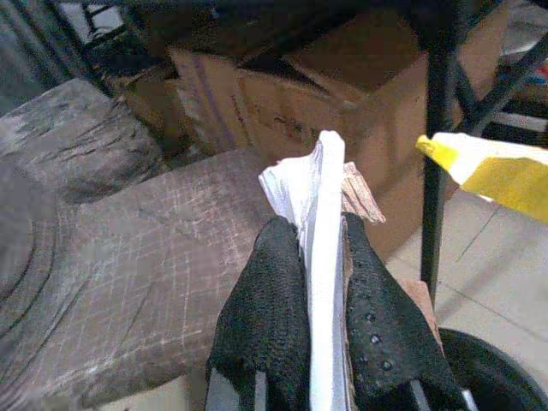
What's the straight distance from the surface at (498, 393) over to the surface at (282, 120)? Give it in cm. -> Straight line: 57.0 cm.
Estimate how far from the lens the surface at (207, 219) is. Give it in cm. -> 55.5 cm.
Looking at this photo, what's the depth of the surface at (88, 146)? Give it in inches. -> It's about 33.3 in away.
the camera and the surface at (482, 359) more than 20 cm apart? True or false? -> True.
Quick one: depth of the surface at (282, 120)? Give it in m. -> Roughly 0.694 m from the viewpoint.
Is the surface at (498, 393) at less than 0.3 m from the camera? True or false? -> False.
